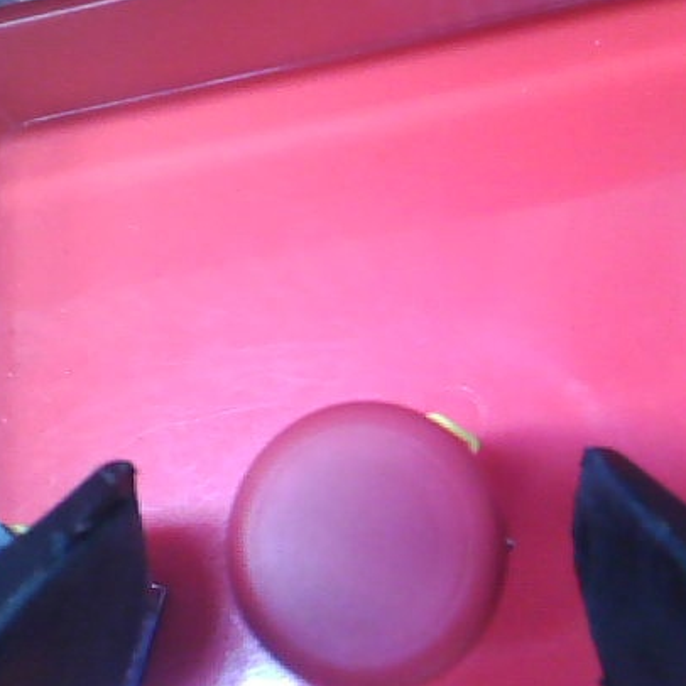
1. Estimate the distance between the camera and the red tray. A rough figure will do. Spell it out.
twenty-two centimetres
2. Looking at the red button at 367,539, how wide is it? A rough figure will do. Spell it out.
four centimetres
